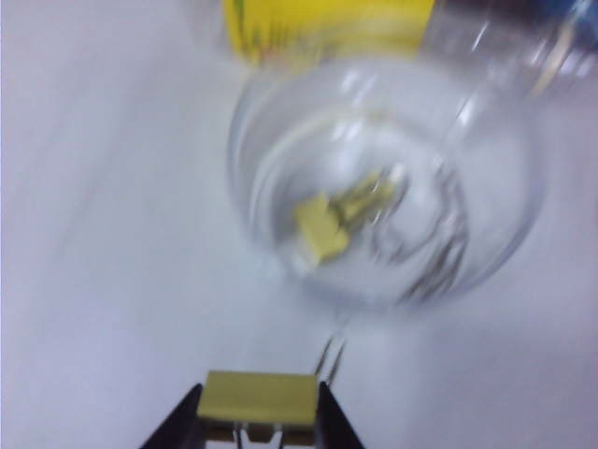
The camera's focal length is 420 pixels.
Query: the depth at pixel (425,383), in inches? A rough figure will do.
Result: Looks like 7 in.
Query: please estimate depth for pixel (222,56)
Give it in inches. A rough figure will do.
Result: Depth: 9 in.
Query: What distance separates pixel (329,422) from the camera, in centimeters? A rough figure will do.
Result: Close to 8 cm.
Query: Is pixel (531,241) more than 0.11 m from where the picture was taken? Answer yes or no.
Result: yes
